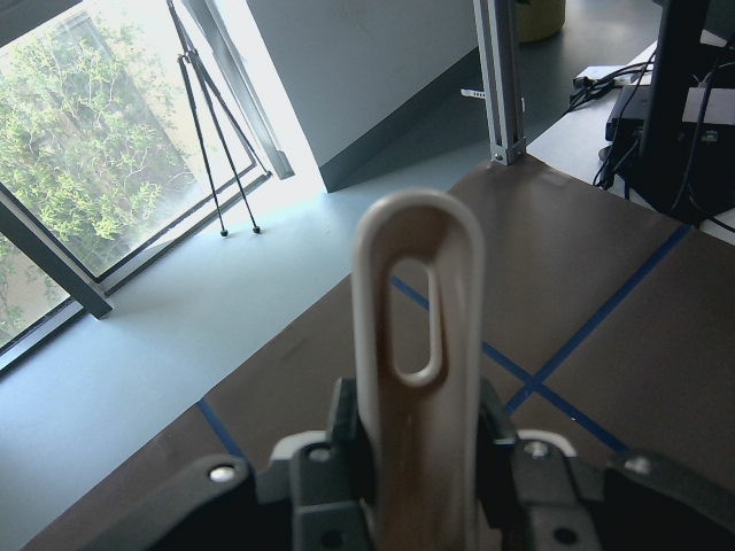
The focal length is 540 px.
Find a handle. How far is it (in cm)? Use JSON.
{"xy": [419, 416], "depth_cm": 14.6}
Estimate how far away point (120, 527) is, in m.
0.087
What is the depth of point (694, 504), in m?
0.090
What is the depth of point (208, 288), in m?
1.864
